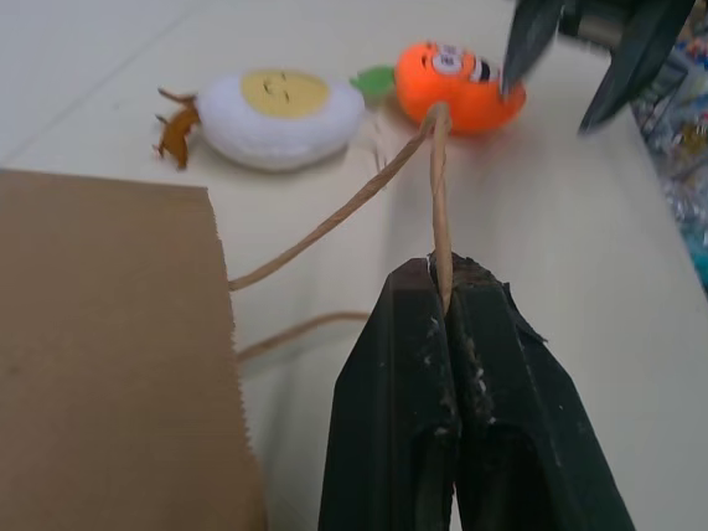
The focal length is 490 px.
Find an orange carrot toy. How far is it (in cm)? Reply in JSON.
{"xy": [458, 78], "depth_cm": 29.5}
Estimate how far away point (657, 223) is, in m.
0.310
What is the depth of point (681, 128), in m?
1.227
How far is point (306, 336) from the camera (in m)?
0.213
